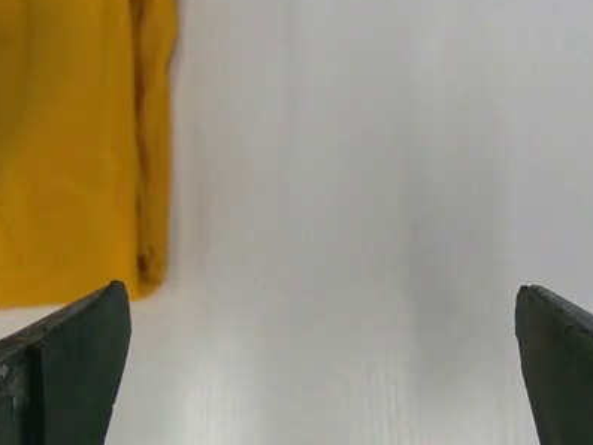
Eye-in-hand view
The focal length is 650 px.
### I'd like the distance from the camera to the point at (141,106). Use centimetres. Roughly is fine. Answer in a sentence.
In camera coordinates, the point at (141,106) has a depth of 38 centimetres.

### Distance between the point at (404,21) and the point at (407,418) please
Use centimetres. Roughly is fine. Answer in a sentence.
The segment joining the point at (404,21) and the point at (407,418) has a length of 21 centimetres.

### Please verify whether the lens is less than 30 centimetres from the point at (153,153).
No

